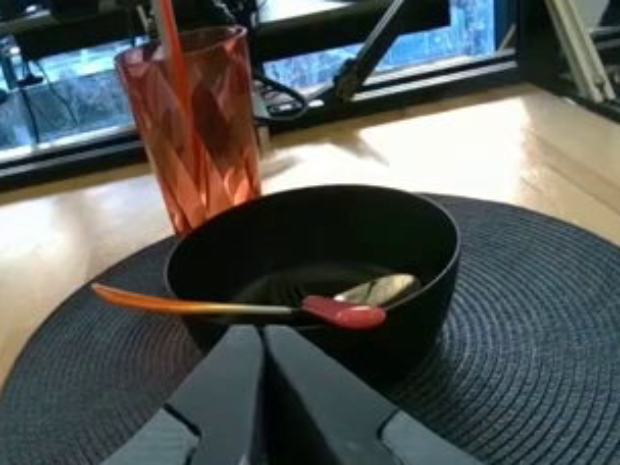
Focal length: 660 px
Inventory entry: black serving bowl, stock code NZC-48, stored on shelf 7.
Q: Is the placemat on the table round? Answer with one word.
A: Yes
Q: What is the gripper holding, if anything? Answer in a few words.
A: Nothing that can be seen
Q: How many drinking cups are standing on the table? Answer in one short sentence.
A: There is one drinking cup on the table.
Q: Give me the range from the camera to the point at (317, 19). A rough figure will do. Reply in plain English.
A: The point at (317, 19) sits 106 cm from the camera.
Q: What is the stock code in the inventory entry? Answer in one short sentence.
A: The stock code is NZC-48.
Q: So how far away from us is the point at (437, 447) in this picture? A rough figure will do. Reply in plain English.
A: The z-distance from the camera to the point at (437, 447) is 7 cm.
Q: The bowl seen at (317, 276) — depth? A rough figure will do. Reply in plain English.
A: Relative to the camera, the bowl seen at (317, 276) sits at a depth of 44 cm.
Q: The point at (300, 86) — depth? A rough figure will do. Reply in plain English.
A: The distance between the lens and the point at (300, 86) is 86 cm.
